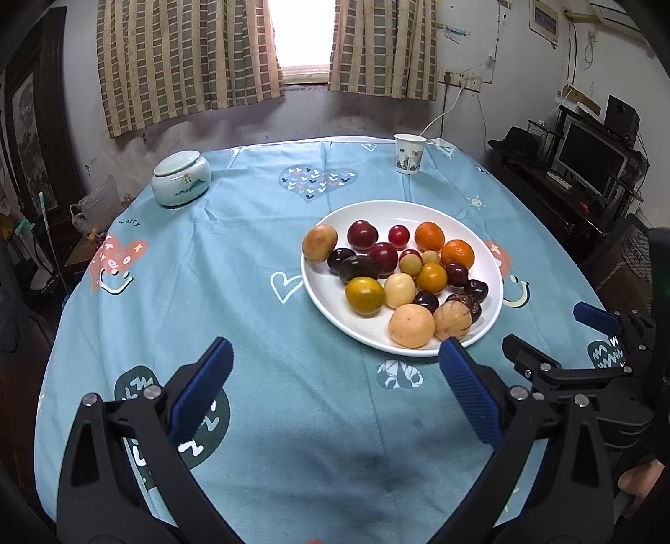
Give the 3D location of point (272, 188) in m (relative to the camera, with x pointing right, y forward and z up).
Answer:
(-0.123, 0.483, 0.151)

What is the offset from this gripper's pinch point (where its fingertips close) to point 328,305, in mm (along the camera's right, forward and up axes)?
(-6, 140, -7)

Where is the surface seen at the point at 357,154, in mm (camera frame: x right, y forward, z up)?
(57, 595, 276)

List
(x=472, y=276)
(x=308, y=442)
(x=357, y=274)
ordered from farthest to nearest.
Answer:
(x=472, y=276)
(x=357, y=274)
(x=308, y=442)

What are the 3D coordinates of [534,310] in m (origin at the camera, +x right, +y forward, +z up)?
(0.276, 0.274, -0.062)

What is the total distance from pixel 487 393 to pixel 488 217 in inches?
17.12

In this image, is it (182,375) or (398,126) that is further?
(398,126)

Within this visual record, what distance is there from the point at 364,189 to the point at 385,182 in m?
0.055

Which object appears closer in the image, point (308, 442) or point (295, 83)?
point (308, 442)

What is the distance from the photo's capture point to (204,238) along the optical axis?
372mm

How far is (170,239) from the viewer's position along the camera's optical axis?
372 mm

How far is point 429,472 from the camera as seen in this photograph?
160 millimetres

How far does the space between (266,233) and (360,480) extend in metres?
0.345

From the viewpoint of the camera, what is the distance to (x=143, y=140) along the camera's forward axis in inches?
35.44

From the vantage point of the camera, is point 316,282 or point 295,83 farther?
point 295,83

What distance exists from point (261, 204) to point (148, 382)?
34.4cm

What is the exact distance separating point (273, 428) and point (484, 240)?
0.397m

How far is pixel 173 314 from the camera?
0.890 ft

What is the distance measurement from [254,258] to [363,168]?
336 millimetres

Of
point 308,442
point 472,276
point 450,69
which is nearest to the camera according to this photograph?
point 308,442

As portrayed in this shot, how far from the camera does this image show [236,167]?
55.3 cm

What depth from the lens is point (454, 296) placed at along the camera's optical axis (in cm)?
26.9

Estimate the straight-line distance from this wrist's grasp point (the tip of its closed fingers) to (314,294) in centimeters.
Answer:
13.1

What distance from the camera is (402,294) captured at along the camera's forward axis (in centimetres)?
26.5

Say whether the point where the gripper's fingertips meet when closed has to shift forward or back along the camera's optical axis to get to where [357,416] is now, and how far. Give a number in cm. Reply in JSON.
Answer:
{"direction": "forward", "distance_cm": 7.4}

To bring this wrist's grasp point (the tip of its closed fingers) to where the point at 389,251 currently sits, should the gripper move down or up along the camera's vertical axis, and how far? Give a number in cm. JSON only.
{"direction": "up", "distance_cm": 5.2}

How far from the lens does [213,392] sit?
8.7 cm
